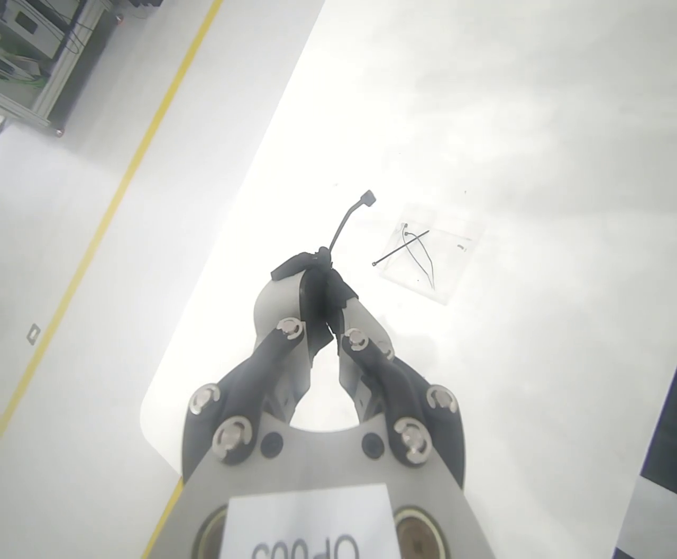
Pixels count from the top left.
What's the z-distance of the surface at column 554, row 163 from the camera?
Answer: 11.3 inches
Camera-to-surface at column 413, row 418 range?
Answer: 2.5 inches
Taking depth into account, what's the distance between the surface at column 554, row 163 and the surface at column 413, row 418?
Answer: 15.1 inches
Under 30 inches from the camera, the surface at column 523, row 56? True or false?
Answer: true
